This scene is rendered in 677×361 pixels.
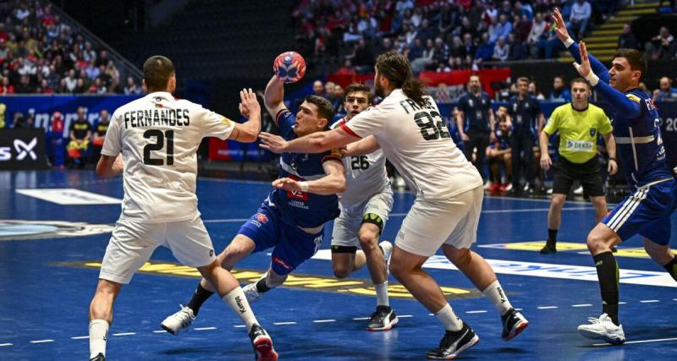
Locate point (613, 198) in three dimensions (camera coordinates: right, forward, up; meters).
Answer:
(5.21, 21.81, -0.34)

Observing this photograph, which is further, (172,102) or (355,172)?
(355,172)

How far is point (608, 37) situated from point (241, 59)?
1507 cm

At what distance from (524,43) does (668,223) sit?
21634 millimetres

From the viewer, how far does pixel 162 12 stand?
4584 cm

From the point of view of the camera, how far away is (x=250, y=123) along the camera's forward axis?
306 inches

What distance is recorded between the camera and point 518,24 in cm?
3127

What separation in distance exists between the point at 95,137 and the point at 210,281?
26190 mm

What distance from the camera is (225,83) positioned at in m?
36.2

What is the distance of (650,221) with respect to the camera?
8.80 meters

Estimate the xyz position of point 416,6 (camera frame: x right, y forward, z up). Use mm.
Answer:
(2478, 36375, 5518)

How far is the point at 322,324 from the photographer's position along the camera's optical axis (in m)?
9.24

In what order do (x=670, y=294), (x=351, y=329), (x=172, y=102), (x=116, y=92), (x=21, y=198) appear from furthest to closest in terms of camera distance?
1. (x=116, y=92)
2. (x=21, y=198)
3. (x=670, y=294)
4. (x=351, y=329)
5. (x=172, y=102)

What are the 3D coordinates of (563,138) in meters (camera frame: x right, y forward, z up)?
(2.79, 14.27, 0.53)

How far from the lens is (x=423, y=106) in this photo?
26.2 feet

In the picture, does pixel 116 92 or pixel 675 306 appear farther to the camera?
pixel 116 92

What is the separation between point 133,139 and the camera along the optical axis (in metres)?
7.38

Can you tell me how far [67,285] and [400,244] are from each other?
4682mm

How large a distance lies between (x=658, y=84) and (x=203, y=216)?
1030cm

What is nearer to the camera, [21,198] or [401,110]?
[401,110]

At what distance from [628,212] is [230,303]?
315 cm

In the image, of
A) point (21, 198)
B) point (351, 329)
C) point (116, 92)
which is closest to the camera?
point (351, 329)

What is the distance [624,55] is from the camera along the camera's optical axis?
8.87 m
